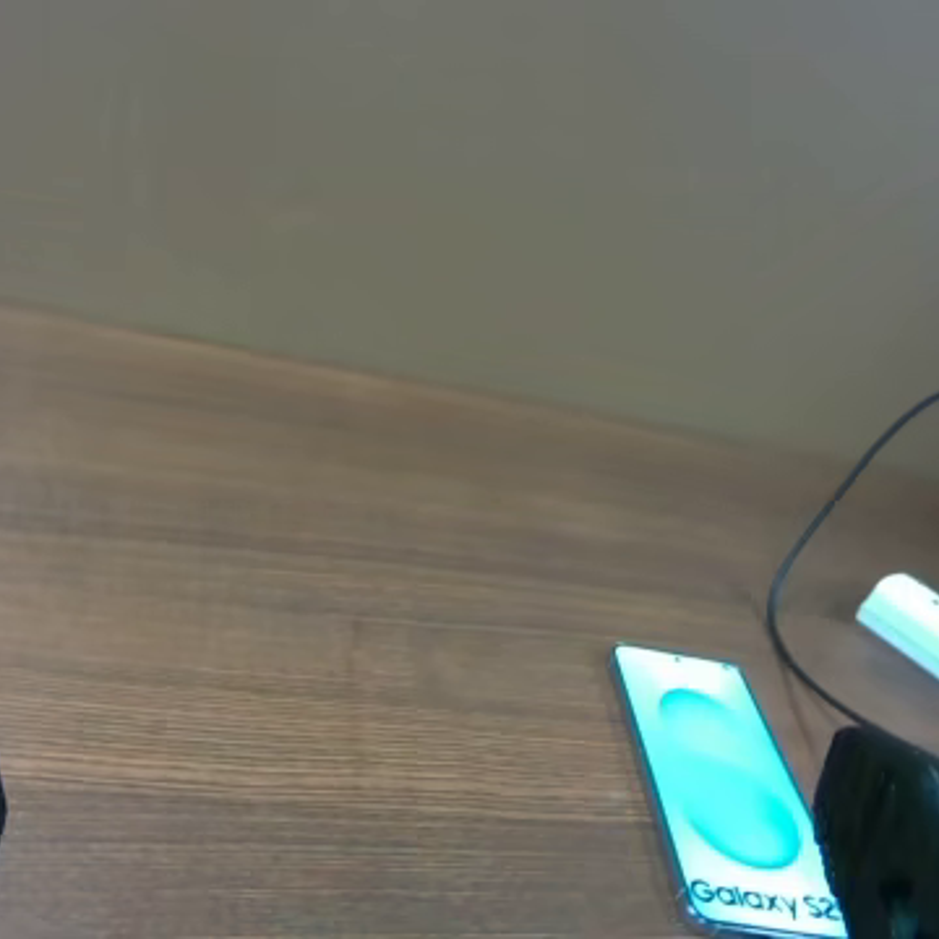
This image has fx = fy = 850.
### How far must the end effector move forward until its tips are level with the phone at <726, 799>?
0.182 meters

### Where do I need to move, side to side and up and down, to be pointing at the phone at <726, 799>?
0.127 meters to the right, 0.202 meters down

